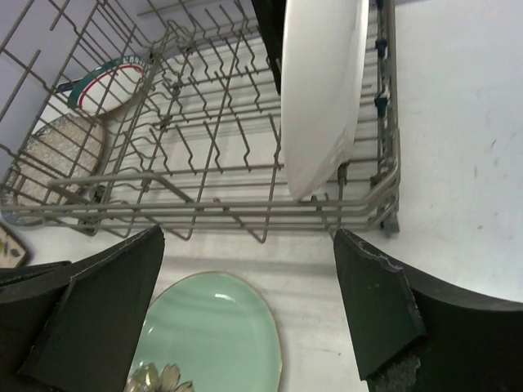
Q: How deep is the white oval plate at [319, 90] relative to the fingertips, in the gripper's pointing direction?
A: 5.7cm
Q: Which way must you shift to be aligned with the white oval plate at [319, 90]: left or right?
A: Right
